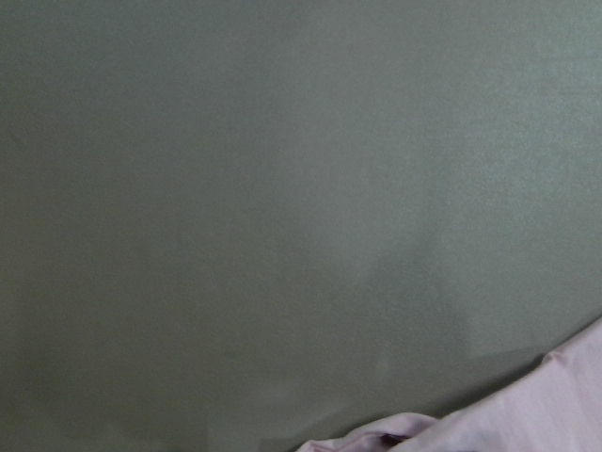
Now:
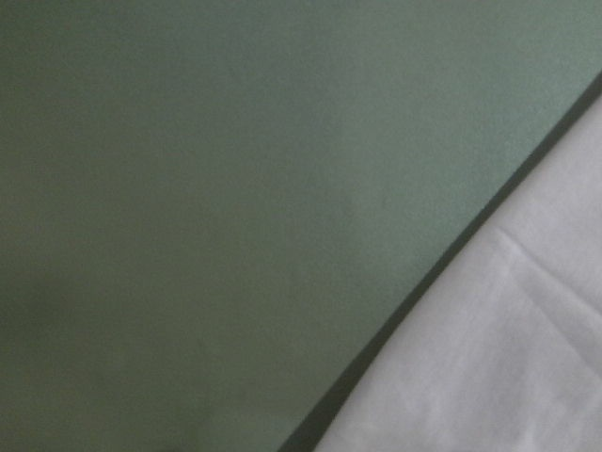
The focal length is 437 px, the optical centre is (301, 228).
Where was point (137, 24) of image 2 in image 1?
out of view
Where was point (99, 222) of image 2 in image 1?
out of view
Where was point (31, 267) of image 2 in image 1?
out of view
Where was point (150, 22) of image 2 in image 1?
out of view
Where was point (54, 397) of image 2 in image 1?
out of view
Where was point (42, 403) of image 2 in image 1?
out of view
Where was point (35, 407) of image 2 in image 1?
out of view
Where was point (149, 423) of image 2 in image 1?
out of view
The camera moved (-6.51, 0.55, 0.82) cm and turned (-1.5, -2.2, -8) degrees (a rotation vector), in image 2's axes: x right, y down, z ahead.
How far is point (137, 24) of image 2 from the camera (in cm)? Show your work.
Same point in image 1: out of view, so can't triangulate
Depth by eye ≈ 14.8 cm
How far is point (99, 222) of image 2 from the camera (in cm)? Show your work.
Same point in image 1: out of view, so can't triangulate
Depth by eye ≈ 14.5 cm
